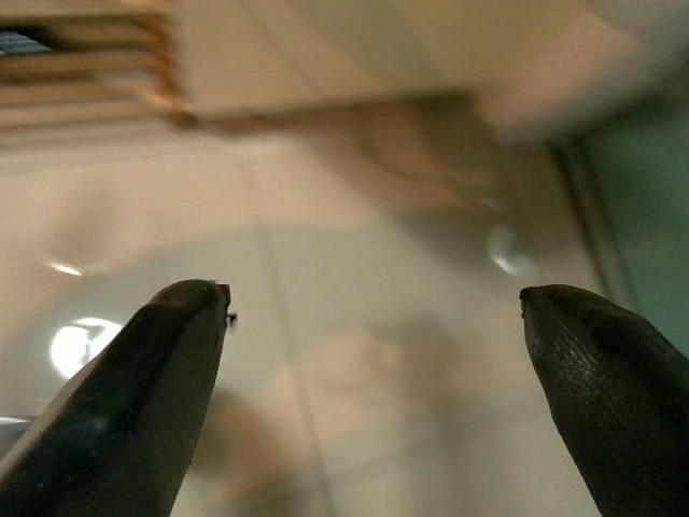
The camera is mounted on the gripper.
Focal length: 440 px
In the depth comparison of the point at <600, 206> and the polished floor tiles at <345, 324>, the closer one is the polished floor tiles at <345, 324>.
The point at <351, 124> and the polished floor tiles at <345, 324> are 0.380 meters apart.
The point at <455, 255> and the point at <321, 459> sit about 0.439 meters from each other.
